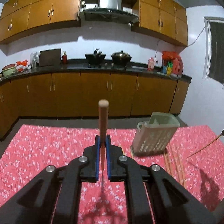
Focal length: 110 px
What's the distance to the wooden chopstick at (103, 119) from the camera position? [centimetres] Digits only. 8.8
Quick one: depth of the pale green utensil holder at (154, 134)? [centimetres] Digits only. 29.3
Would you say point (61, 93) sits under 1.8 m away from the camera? Yep.
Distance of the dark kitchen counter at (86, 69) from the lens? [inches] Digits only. 47.3
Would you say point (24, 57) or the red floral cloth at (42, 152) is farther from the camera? point (24, 57)
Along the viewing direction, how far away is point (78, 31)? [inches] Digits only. 53.1
